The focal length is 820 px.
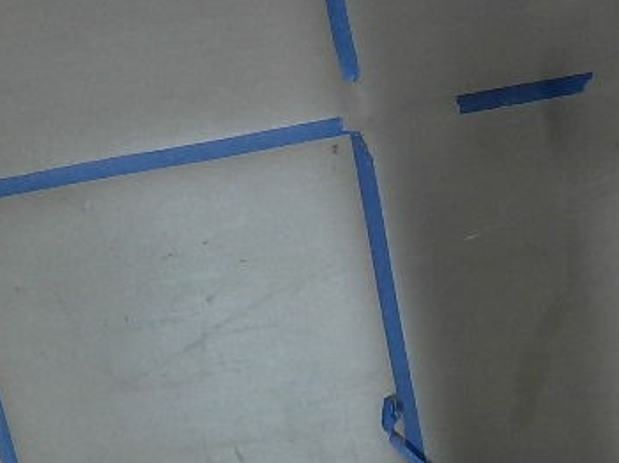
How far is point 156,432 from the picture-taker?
49.4cm

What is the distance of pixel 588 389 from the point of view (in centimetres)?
46.6

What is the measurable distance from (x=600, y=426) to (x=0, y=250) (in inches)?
14.21

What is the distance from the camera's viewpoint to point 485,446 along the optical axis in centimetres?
47.8

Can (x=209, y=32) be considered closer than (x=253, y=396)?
Yes

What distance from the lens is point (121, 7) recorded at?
0.45 meters

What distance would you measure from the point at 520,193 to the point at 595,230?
4.8 cm

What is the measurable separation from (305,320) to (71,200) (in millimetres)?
146

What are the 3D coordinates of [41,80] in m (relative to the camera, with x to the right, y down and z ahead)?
(-0.144, -0.082, 0.459)

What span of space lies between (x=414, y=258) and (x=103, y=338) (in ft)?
0.61

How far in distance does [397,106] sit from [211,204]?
11.7 cm

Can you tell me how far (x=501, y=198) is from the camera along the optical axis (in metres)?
0.45

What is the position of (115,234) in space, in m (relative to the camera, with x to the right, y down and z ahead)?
(-0.108, 0.002, 0.472)

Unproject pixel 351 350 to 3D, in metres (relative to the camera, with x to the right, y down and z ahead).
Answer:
(0.024, 0.069, 0.474)

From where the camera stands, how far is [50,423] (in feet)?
1.64

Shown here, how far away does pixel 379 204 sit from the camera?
0.46m

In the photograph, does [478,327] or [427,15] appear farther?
[478,327]

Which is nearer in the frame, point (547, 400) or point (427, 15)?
point (427, 15)

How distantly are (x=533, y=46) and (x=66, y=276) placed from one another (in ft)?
0.95

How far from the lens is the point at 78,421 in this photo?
0.50 metres

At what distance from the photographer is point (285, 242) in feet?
1.52
